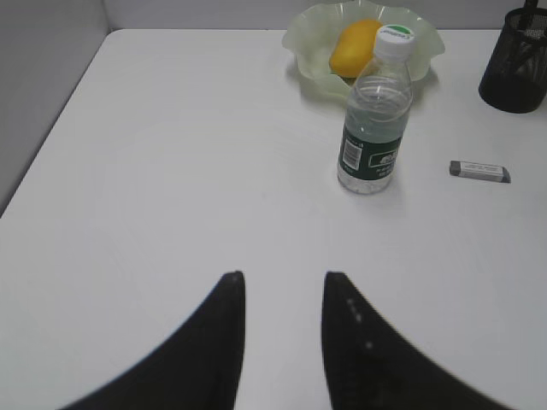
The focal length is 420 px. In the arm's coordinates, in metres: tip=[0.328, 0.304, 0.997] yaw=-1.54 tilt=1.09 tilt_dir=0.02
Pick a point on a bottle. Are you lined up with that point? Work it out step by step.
Bottle: pixel (380, 94)
Going straight down, the gripper lands: below the picture
Gap right in the picture ≈ 0.091 m
Gap up in the picture ≈ 0.254 m
Picture right, in the arm's axes = (cos(yaw), sin(yaw)) = (cos(-1.54), sin(-1.54)) = (0.031, -1.000)
Picture up, in the arm's axes = (-sin(yaw), cos(yaw)) = (1.000, 0.031)
Move = gap right · picture right + gap up · picture up = 0.091 · (0.031, -1.000) + 0.254 · (1.000, 0.031) = (0.257, -0.083) m
New position = tip + move = (0.328, 0.304) + (0.257, -0.083) = (0.585, 0.221) m
Distance to move = √(0.257² + (-0.083)²) = 0.270 m
Lined up (within 0.02 m)? 0.270 ≥ 0.02, so no
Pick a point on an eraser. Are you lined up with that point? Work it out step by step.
Eraser: pixel (466, 170)
Going straight down, the gripper lands: below the picture
Gap right in the picture ≈ 0.208 m
Gap up in the picture ≈ 0.270 m
Picture right, in the arm's axes = (cos(yaw), sin(yaw)) = (cos(-1.54), sin(-1.54)) = (0.031, -1.000)
Picture up, in the arm's axes = (-sin(yaw), cos(yaw)) = (1.000, 0.031)
Move = gap right · picture right + gap up · picture up = 0.208 · (0.031, -1.000) + 0.270 · (1.000, 0.031) = (0.276, -0.200) m
New position = tip + move = (0.328, 0.304) + (0.276, -0.200) = (0.604, 0.104) m
Distance to move = √(0.276² + (-0.200)²) = 0.341 m
Lined up (within 0.02 m)? 0.341 ≥ 0.02, so no
